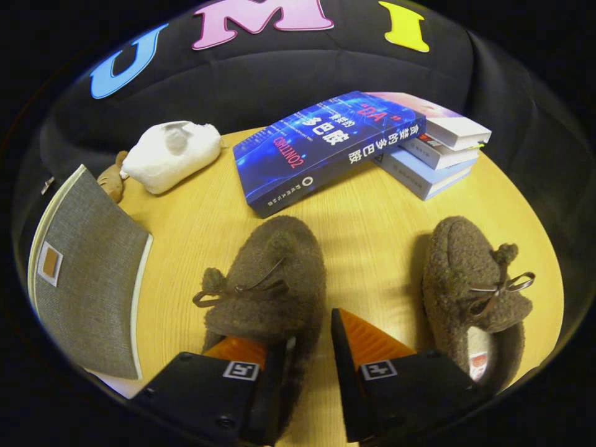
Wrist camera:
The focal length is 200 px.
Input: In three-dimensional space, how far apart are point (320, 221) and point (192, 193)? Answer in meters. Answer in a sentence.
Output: It comes to 0.234m.
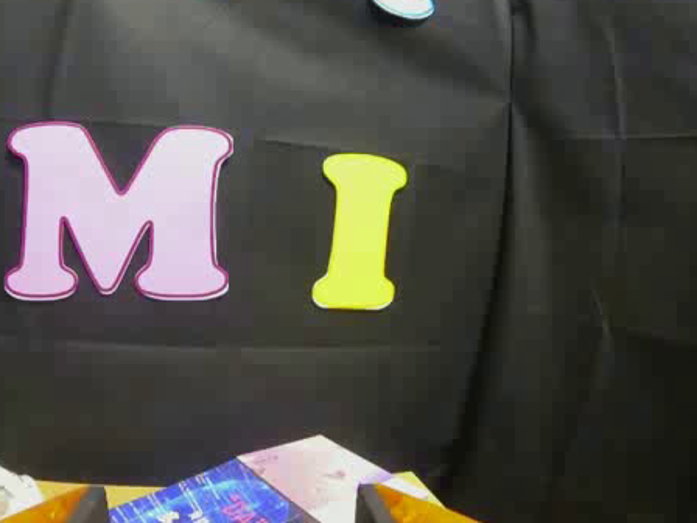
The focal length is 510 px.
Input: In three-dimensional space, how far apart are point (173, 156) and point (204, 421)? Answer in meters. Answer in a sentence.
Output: It comes to 0.518m.
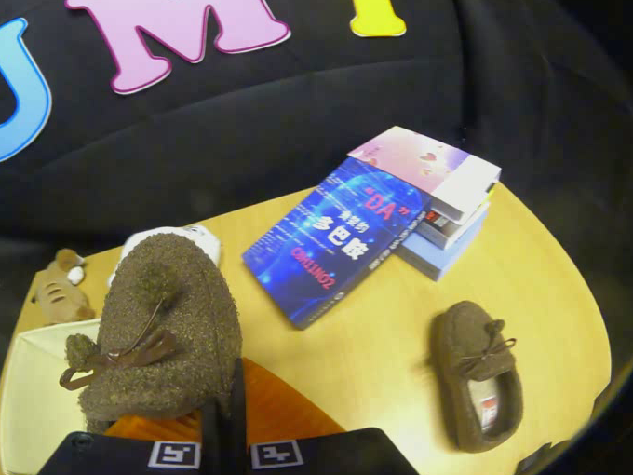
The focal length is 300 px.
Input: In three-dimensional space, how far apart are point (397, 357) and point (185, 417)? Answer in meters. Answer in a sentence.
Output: It comes to 0.341m.
